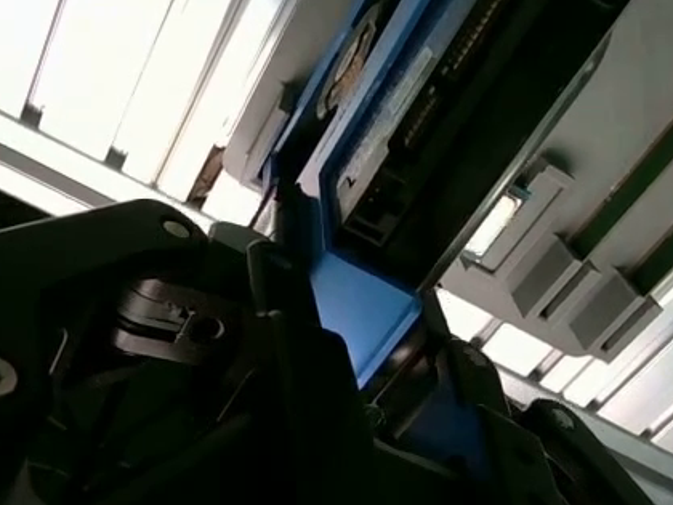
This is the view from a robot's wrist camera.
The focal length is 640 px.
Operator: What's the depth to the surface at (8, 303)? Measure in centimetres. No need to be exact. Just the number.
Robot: 7
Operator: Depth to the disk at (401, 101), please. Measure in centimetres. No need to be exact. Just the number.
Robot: 13
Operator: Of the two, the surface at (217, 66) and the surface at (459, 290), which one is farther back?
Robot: surface at (459, 290)
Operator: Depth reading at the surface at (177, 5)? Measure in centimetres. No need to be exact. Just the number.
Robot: 26
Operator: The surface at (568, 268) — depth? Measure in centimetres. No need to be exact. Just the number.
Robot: 28
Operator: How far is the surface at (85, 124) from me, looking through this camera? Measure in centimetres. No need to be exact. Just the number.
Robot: 28
